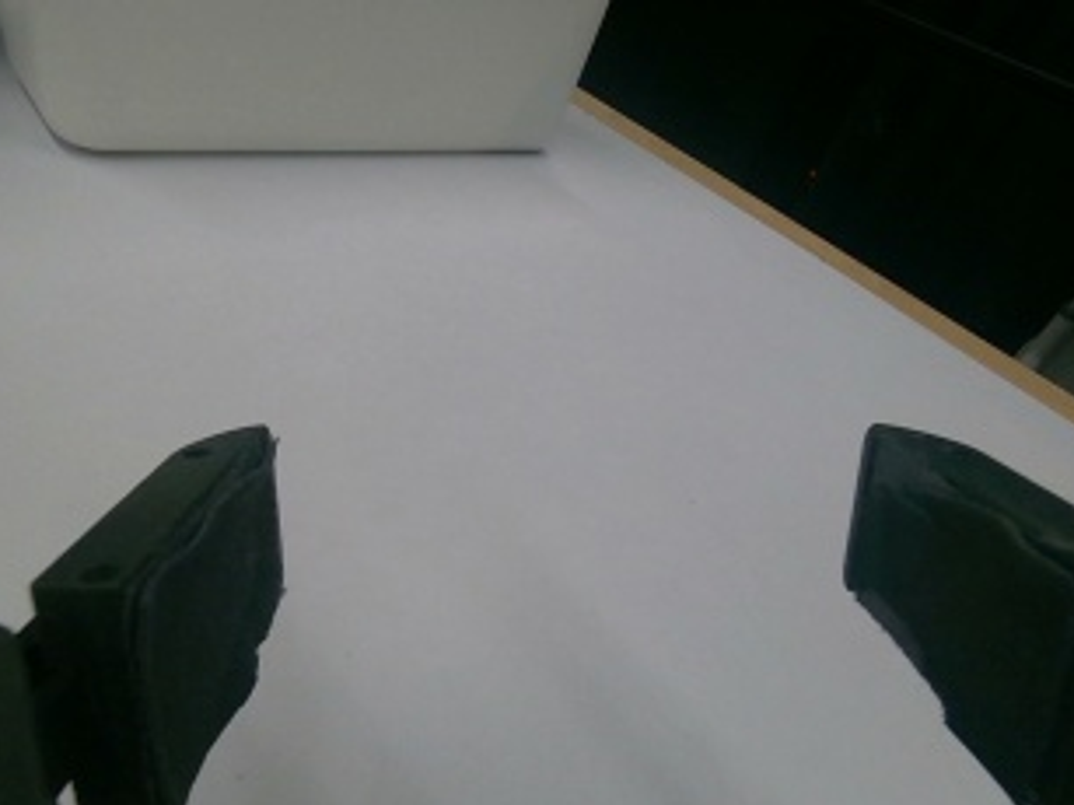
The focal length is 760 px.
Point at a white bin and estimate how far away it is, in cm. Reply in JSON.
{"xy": [155, 75], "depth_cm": 29.3}
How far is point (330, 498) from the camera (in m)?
0.202
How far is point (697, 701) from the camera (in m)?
0.184
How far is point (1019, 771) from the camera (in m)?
0.073
